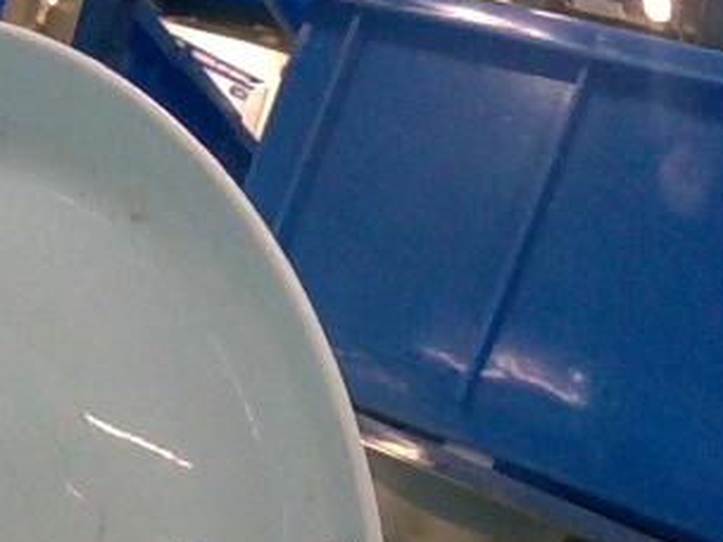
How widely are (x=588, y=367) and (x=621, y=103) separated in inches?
4.32

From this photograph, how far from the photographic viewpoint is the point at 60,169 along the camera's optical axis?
0.425 ft

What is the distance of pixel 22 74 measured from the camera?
4.92 inches

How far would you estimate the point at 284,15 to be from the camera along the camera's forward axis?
1.611 ft

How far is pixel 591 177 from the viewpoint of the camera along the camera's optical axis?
16.15 inches

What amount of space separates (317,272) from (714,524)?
0.195 m

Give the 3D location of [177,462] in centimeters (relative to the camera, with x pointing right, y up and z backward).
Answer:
(-2.3, -2.4, -11.7)

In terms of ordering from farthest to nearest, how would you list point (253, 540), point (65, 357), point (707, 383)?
1. point (707, 383)
2. point (65, 357)
3. point (253, 540)

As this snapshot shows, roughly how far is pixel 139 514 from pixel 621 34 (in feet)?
1.099

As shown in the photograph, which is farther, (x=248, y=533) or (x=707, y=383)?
(x=707, y=383)

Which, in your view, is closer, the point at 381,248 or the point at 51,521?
the point at 51,521

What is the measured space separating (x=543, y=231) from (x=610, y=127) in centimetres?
5.0

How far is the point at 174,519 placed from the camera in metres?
0.115

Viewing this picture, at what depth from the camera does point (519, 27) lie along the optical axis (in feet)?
1.392

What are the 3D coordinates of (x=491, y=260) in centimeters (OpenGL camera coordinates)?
(5.4, 0.4, -41.5)

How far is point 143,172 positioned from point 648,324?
30.9 centimetres

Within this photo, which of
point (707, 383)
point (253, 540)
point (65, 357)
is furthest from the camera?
point (707, 383)

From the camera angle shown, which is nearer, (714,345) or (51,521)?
(51,521)

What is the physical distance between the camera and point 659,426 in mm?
382

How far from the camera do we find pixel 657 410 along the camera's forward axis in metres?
0.384

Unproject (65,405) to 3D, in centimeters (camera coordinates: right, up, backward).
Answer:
(-4.0, -1.8, -12.5)

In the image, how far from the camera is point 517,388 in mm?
401
